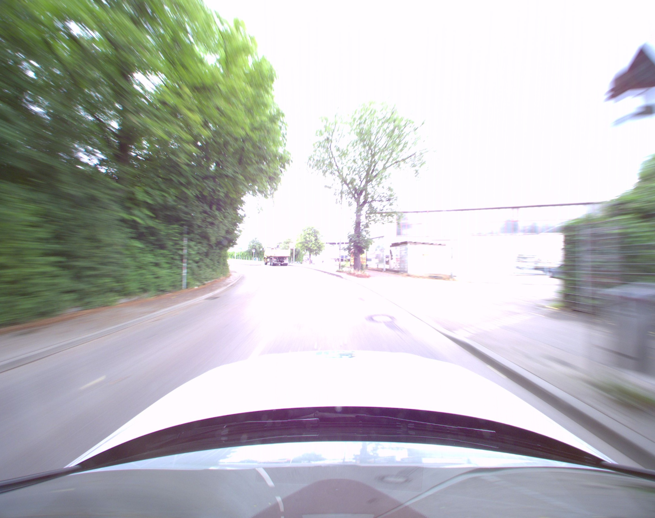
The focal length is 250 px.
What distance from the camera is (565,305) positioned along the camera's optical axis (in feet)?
22.2

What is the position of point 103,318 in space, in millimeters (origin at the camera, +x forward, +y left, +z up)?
(6165, 5736, -1512)

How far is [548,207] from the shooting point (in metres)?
34.6

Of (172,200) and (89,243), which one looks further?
(172,200)

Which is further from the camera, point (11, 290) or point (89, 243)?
point (89, 243)

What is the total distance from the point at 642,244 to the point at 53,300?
1351 cm

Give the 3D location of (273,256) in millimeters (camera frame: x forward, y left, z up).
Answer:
(38022, 9096, 169)

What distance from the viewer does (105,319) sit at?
6.06 metres

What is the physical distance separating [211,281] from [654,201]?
17.9 m

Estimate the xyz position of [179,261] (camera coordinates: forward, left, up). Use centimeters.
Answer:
(1126, 703, -17)

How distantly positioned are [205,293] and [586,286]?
12957 mm

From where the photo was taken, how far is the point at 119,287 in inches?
320

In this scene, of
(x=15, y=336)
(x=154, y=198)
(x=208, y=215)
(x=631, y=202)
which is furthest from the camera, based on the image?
(x=208, y=215)

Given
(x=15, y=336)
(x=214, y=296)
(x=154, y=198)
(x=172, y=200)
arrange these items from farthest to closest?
(x=214, y=296) > (x=172, y=200) > (x=154, y=198) > (x=15, y=336)

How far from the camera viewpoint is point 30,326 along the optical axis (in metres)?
5.25

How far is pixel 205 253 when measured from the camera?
14562 mm

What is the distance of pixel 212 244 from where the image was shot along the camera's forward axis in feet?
53.6

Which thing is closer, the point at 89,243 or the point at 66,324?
the point at 66,324

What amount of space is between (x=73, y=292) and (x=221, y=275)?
10472mm

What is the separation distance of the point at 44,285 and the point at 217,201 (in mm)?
10807

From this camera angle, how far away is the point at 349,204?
59.5ft

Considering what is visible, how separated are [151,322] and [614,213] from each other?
12.6m

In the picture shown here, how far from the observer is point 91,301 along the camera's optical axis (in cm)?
704
